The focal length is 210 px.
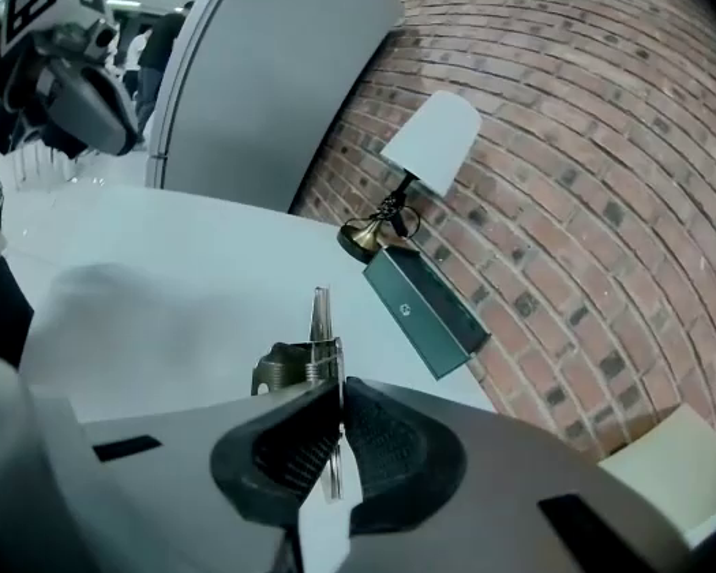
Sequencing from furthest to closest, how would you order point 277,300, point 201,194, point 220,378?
point 201,194, point 277,300, point 220,378

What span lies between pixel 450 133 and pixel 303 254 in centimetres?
35.3

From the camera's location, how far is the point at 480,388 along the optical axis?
37.3 cm

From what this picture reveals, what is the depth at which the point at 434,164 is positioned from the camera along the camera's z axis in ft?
1.093

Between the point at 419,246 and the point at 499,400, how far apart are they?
0.383 metres

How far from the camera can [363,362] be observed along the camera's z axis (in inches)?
10.37

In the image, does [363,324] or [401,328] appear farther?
[401,328]

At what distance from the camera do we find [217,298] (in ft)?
0.673

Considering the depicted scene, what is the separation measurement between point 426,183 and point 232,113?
0.607 m

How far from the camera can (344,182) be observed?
67.5cm

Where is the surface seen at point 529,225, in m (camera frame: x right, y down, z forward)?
(0.327, -0.109, 0.321)

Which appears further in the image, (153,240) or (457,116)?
(457,116)

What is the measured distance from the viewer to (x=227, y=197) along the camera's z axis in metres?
0.632

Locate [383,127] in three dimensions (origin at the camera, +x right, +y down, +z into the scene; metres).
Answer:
(0.090, -0.499, 0.547)

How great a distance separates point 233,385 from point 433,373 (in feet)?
0.924

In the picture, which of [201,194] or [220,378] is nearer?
[220,378]

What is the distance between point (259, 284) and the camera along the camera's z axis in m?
0.256

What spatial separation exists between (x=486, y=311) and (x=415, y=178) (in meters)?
0.309

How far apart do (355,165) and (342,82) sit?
12.29 inches

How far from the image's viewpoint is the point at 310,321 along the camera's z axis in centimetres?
26.3

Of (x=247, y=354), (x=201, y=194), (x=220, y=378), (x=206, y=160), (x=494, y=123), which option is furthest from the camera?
(x=201, y=194)

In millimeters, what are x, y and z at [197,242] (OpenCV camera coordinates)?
(-224, -60, 235)

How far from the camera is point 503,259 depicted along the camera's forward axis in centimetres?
36.0
